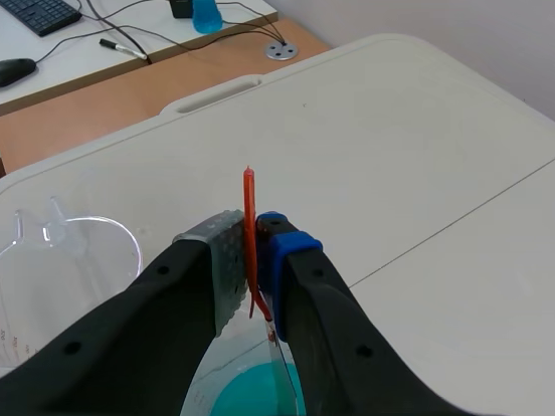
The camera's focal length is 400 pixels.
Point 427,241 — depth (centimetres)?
About 32.1 centimeters.
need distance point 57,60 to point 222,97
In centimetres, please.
About 62.5 centimeters.
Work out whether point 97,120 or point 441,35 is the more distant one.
Point 97,120.
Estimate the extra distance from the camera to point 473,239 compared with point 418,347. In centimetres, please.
About 5.0 centimeters.
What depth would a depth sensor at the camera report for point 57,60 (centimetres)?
About 87.9 centimeters.
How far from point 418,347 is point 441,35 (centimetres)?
About 54.6 centimeters.
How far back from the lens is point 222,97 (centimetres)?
About 45.9 centimeters.
